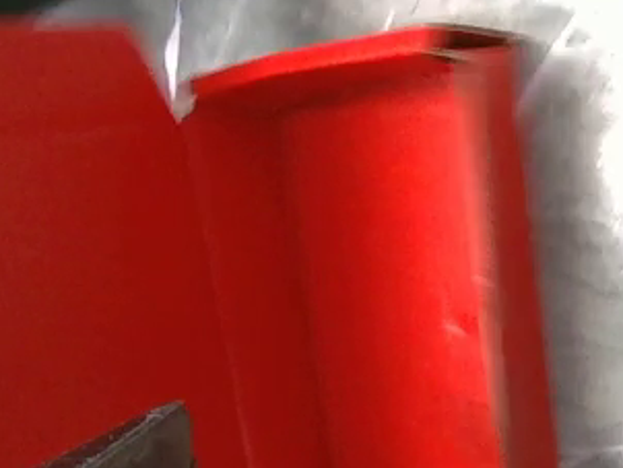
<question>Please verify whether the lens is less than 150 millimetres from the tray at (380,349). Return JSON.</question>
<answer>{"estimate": false}</answer>
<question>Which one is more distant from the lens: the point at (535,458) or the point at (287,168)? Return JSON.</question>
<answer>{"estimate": "point at (287,168)"}</answer>
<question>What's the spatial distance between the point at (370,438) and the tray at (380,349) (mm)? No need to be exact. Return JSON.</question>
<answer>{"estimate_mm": 26}</answer>
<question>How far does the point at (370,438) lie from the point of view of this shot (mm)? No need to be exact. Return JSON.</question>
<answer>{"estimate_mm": 208}</answer>
